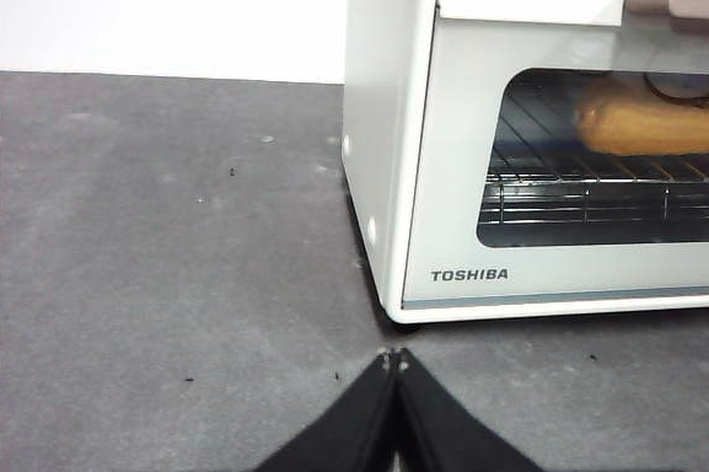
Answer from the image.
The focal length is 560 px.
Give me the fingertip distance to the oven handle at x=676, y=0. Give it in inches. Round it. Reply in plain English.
Measured from the fingertips, the oven handle at x=676, y=0 is 7 in away.
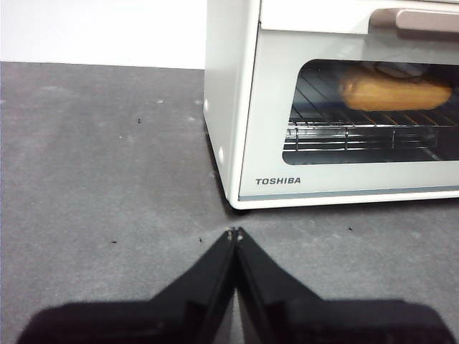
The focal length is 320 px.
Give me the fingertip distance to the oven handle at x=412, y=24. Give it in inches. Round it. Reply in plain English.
Measured from the fingertips, the oven handle at x=412, y=24 is 7 in away.
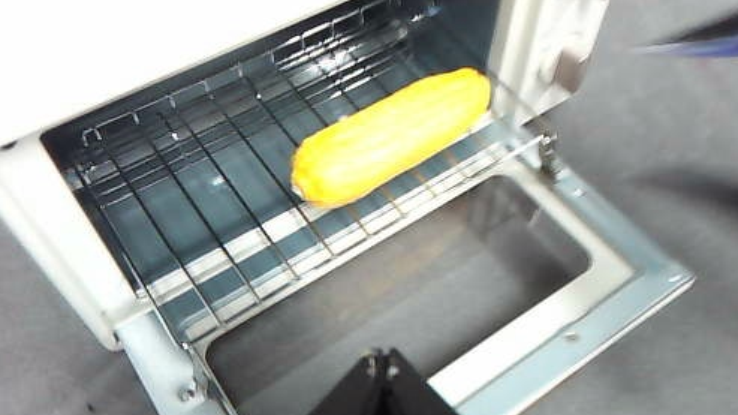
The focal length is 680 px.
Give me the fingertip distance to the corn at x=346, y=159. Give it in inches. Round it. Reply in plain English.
Measured from the fingertips, the corn at x=346, y=159 is 10 in away.
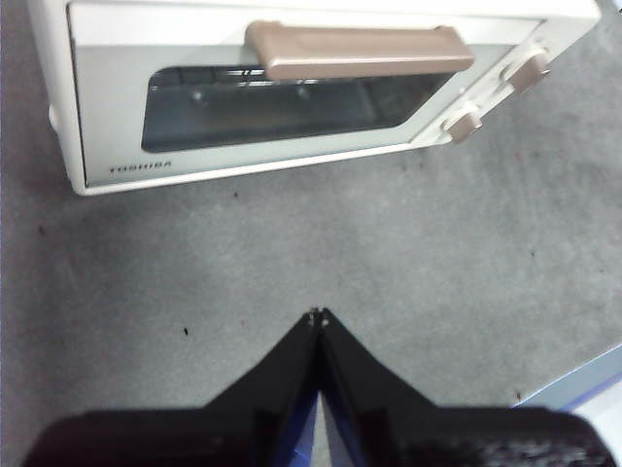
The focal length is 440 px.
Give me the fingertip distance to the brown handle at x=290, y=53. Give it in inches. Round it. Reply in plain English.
Measured from the fingertips, the brown handle at x=290, y=53 is 6 in away.
